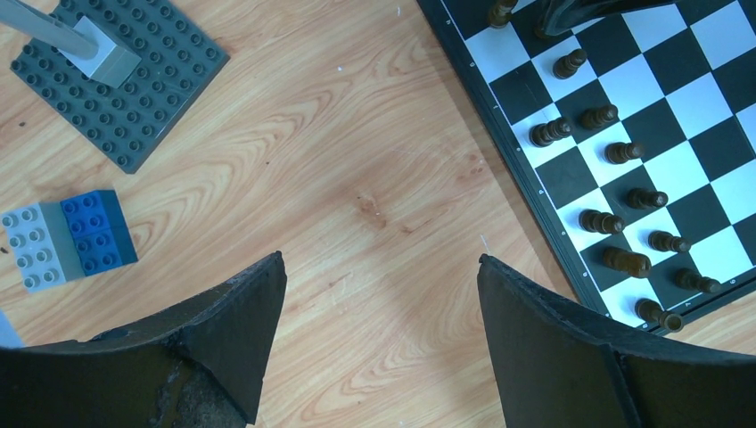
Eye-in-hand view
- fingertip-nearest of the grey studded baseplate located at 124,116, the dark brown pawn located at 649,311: the dark brown pawn
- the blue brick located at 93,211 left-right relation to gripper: left
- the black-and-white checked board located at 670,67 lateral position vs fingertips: 21 cm to the right
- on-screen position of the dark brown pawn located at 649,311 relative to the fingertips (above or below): below
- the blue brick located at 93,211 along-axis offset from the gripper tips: 11 cm
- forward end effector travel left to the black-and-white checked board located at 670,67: 18 cm
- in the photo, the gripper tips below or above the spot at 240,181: below
